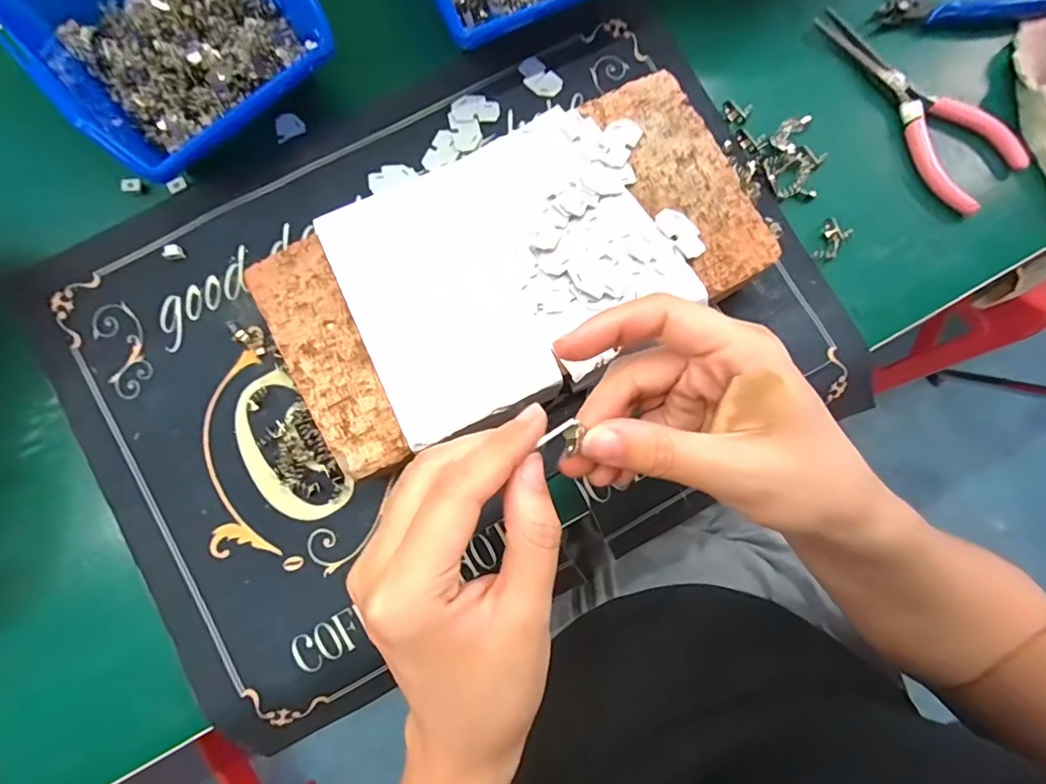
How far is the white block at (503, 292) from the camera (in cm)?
23.2
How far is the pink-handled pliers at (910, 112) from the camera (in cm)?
29.1
